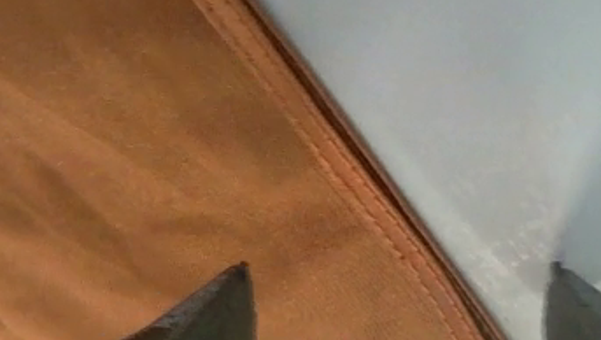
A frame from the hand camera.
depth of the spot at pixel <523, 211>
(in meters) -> 0.140 meters
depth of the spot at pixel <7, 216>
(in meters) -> 0.211 meters
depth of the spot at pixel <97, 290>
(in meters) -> 0.213 meters
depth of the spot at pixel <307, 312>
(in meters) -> 0.181 meters
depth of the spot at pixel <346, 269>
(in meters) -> 0.168 meters
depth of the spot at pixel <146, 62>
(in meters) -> 0.159 meters
